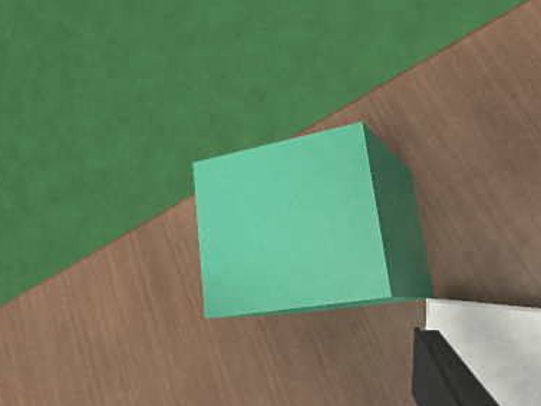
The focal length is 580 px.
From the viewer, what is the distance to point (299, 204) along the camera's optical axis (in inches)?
5.67

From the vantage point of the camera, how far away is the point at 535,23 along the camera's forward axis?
186 mm

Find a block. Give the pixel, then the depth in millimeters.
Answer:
[309,227], 142 millimeters

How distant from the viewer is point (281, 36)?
1276 mm

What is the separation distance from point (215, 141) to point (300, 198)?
117.7 cm

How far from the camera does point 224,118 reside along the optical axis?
130.5cm

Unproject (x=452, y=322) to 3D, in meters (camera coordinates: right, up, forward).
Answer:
(0.047, -0.031, 0.156)

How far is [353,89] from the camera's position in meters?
1.189

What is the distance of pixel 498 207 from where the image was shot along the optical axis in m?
0.183

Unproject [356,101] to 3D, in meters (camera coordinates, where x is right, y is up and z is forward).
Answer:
(0.031, 0.037, 0.207)

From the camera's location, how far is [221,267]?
0.493 feet

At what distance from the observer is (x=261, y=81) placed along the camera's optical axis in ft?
4.199
